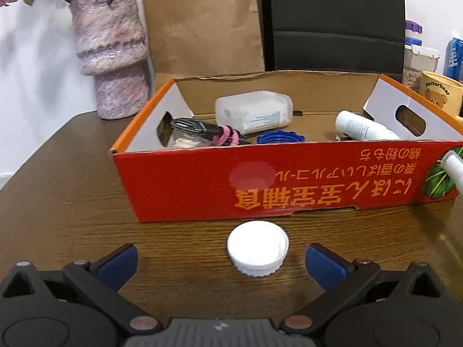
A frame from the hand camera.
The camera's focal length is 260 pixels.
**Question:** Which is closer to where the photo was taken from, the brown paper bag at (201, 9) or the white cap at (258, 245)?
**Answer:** white cap

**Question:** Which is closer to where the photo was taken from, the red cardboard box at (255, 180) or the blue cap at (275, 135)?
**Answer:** red cardboard box

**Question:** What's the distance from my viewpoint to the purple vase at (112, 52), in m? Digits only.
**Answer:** 0.382

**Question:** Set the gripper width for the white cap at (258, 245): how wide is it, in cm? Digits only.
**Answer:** 4.1

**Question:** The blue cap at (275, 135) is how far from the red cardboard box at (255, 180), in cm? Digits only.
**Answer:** 11.7

